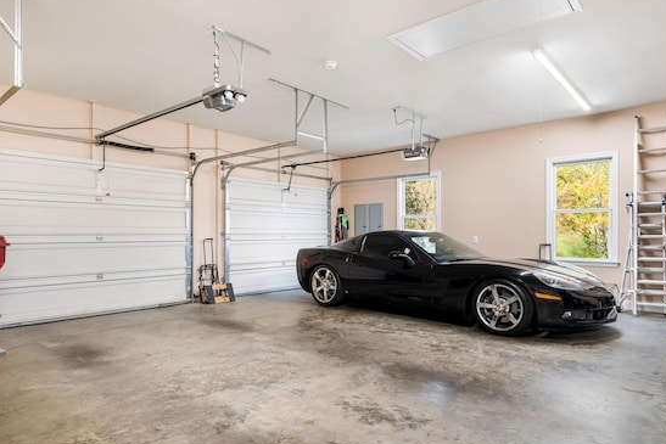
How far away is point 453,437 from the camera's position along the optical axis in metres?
2.06

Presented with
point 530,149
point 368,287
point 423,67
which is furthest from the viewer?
point 530,149

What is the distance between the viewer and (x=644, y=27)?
360 centimetres

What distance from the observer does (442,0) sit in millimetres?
3163

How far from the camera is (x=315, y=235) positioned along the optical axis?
29.7ft

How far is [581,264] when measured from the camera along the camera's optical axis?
6.26m

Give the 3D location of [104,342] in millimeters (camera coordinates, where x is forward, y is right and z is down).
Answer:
(4029, -2355, 1242)

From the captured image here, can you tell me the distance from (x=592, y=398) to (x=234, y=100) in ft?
11.8

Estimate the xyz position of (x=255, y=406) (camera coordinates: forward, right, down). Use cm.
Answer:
(244, -49, 116)

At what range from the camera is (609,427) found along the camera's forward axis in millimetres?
2174

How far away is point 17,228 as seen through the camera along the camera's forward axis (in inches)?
194

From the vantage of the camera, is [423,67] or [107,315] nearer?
[423,67]

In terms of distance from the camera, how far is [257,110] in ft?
19.8

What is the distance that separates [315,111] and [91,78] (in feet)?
9.54

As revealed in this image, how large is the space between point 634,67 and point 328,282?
4.57 meters

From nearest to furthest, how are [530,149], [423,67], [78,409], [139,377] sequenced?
[78,409]
[139,377]
[423,67]
[530,149]

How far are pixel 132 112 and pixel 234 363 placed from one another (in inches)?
181

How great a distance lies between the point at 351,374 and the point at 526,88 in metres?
4.24

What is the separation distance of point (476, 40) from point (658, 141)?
386cm

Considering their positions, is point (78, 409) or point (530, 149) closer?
point (78, 409)

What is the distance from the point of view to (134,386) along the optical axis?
110 inches

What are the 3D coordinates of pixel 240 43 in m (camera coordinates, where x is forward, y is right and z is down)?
(3.87, -0.89, -1.72)

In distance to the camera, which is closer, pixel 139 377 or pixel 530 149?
pixel 139 377
